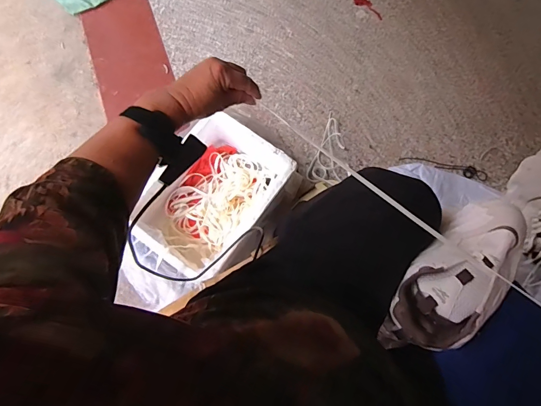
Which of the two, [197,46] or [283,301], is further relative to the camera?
[197,46]

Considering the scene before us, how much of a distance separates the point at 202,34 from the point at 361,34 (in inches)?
19.65

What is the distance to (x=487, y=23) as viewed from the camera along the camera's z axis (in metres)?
1.101

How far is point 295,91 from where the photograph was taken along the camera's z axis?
1035 millimetres

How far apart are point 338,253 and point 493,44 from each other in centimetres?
104.0

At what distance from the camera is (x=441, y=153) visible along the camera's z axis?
3.255 feet

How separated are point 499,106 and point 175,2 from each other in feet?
3.426

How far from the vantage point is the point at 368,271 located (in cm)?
46.4

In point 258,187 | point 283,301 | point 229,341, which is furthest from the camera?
point 258,187

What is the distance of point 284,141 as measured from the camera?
0.995 metres

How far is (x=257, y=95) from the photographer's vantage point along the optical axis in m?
0.486

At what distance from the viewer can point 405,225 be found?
0.497m

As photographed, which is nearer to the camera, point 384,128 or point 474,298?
point 474,298

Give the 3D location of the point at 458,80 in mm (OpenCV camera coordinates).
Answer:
(569, -371, 1045)

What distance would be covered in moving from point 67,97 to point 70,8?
293mm

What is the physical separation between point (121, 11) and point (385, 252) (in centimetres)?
110.7

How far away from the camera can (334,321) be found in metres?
0.419

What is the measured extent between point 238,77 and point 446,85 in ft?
2.769

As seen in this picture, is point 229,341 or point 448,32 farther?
point 448,32

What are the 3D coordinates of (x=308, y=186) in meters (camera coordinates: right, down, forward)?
(0.101, -0.046, 0.955)

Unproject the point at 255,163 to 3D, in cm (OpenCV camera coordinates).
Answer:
(-3.9, -10.5, 93.4)

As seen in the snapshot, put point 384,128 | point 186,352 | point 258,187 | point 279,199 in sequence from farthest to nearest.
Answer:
point 384,128
point 258,187
point 279,199
point 186,352

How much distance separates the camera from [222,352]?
0.273m
